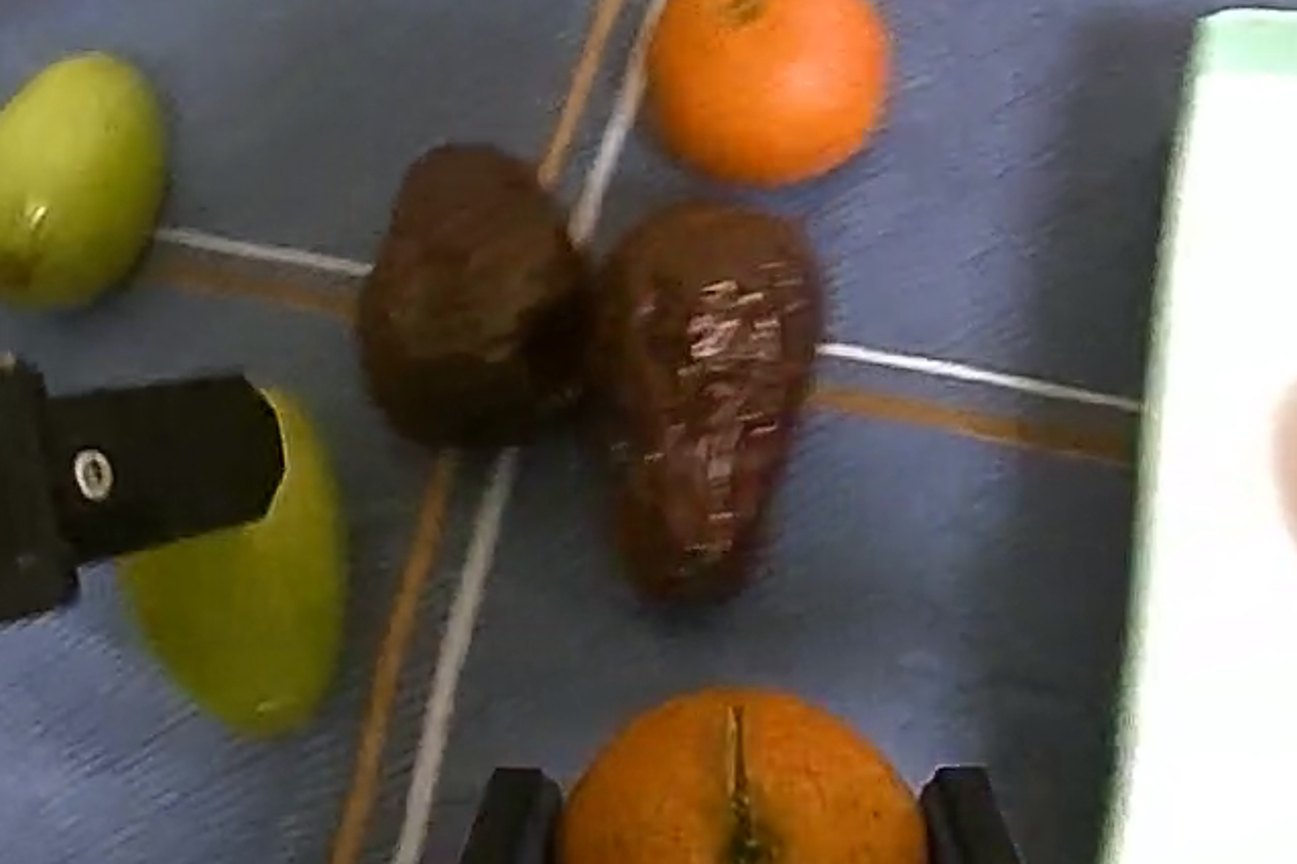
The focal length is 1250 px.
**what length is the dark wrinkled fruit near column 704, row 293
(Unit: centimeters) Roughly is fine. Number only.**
5

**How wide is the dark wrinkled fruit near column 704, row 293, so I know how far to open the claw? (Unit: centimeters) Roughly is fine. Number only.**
3

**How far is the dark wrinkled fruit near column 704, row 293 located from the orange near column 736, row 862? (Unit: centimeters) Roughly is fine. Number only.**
8

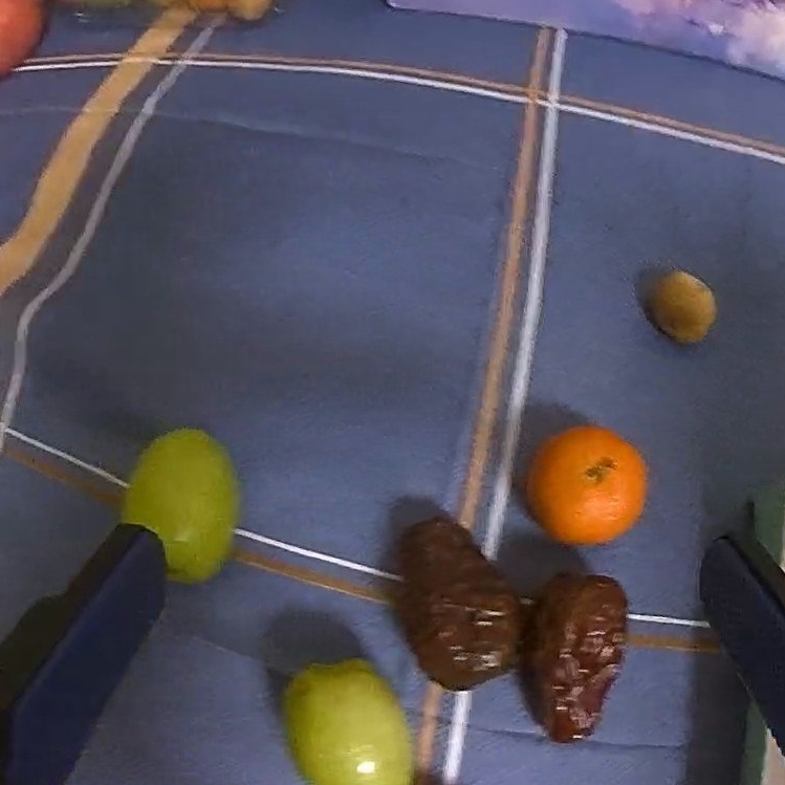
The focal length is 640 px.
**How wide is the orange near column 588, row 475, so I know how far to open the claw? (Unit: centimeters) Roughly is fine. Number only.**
4

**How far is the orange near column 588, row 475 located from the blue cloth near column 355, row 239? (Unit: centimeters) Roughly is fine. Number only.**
13

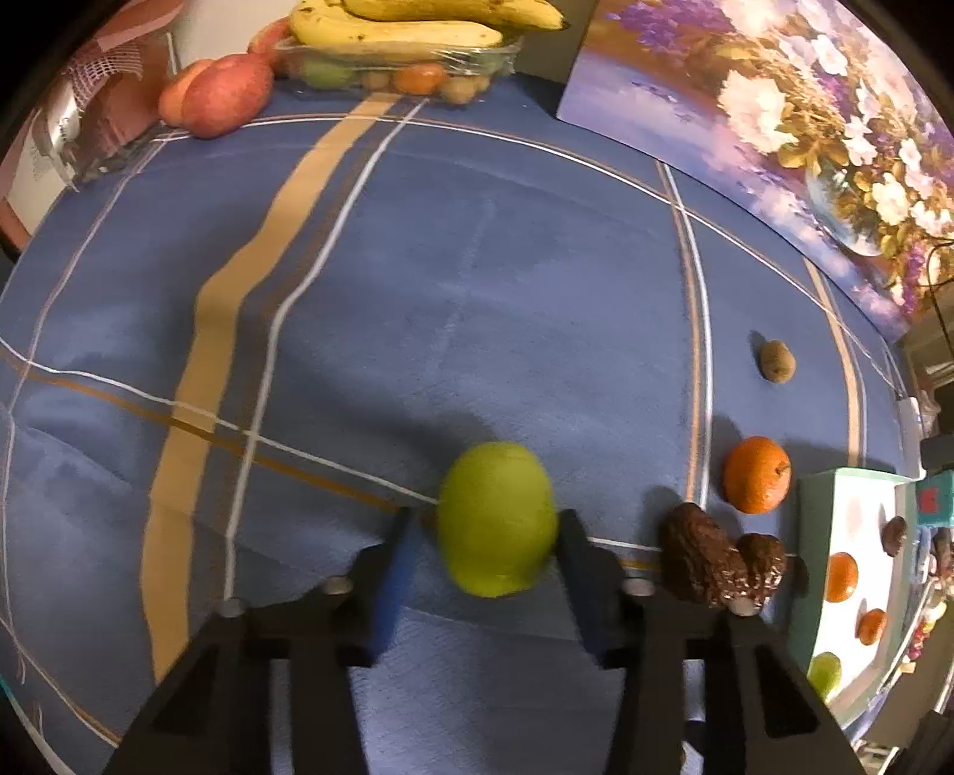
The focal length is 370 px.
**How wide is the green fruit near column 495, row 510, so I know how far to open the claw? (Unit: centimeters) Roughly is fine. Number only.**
4

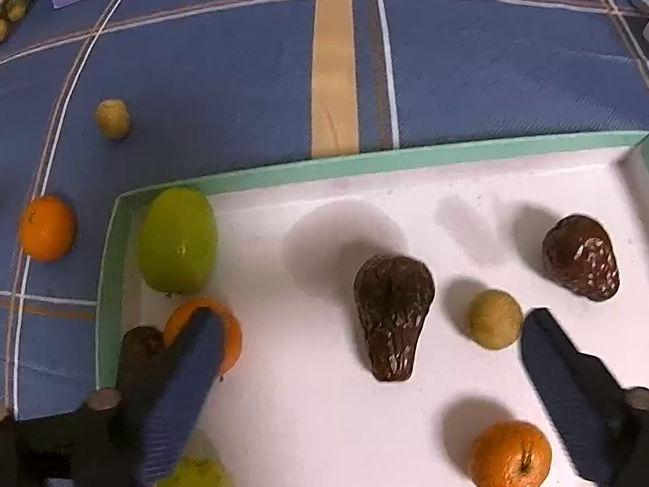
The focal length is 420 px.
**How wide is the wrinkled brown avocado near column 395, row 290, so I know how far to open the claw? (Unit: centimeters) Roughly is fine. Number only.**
3

